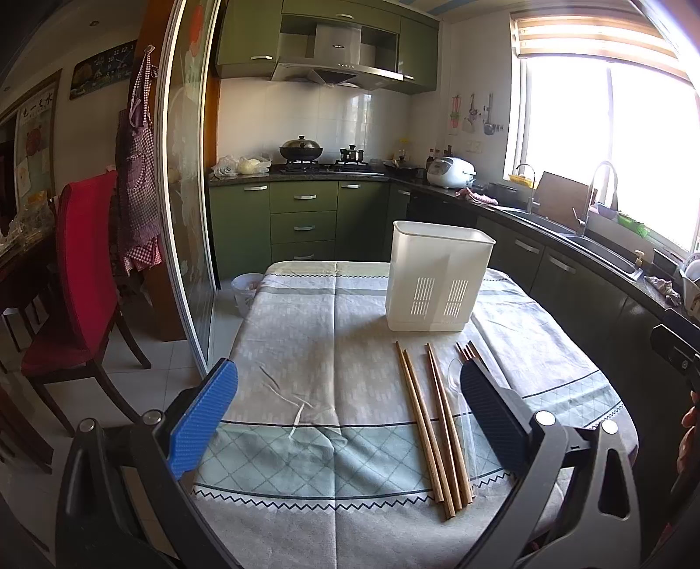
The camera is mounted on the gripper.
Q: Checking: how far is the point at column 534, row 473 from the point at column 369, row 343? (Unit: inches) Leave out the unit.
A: 13.4
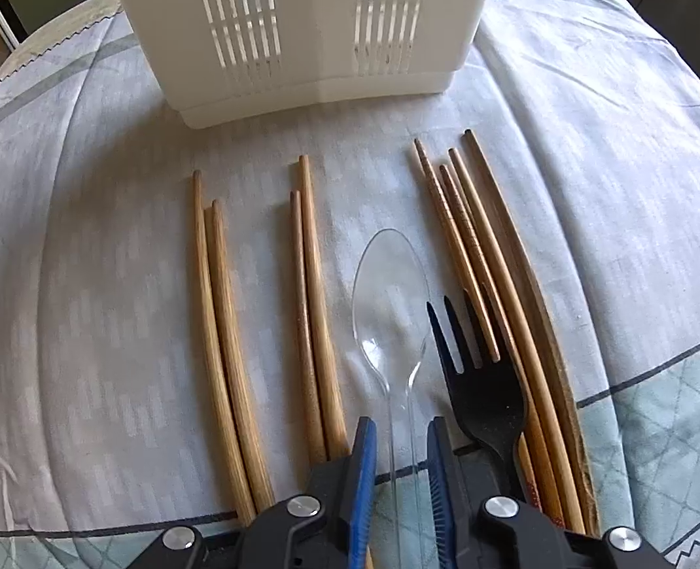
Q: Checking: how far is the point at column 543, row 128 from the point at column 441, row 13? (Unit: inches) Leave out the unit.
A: 3.2
